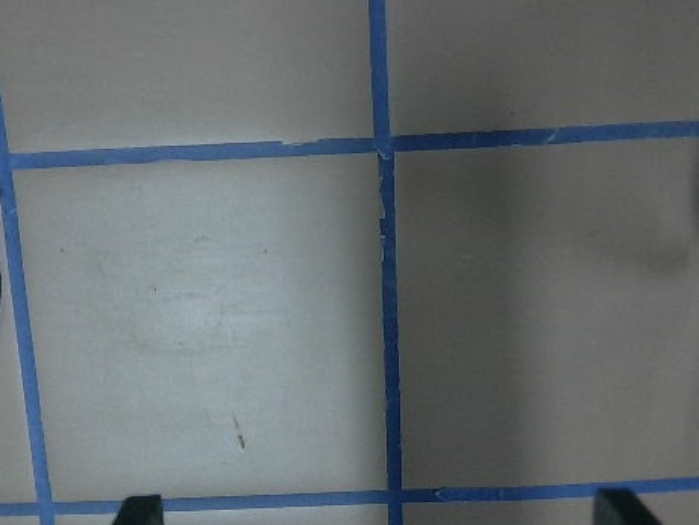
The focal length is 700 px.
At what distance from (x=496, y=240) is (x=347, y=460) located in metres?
0.178

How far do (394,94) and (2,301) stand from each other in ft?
0.935

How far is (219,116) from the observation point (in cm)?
43.2

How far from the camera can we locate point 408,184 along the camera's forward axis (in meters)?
0.443

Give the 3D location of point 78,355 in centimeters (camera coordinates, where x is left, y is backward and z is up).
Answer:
(17.9, -45.9, -6.2)

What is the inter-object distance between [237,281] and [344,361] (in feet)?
0.290

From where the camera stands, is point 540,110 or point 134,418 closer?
point 540,110

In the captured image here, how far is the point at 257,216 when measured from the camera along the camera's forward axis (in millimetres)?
444

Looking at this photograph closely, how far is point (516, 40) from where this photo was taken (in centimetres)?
42.9

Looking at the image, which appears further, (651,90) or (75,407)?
(75,407)

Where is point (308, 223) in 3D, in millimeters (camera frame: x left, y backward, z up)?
(26, -446, 25)

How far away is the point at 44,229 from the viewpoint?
0.442 metres

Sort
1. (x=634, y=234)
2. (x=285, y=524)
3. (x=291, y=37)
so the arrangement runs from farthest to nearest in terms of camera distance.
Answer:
1. (x=285, y=524)
2. (x=634, y=234)
3. (x=291, y=37)

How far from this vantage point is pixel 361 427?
0.474m

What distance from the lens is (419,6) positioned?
42.3 cm

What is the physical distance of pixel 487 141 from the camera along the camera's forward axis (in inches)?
17.32

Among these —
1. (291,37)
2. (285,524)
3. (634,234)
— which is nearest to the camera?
(291,37)

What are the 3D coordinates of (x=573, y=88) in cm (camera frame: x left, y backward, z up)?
(-13.7, -43.5, 10.6)

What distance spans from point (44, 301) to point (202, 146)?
14.6 cm

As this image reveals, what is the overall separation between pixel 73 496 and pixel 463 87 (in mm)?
376

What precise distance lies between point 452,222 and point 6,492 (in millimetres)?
354

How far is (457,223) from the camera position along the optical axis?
449 mm
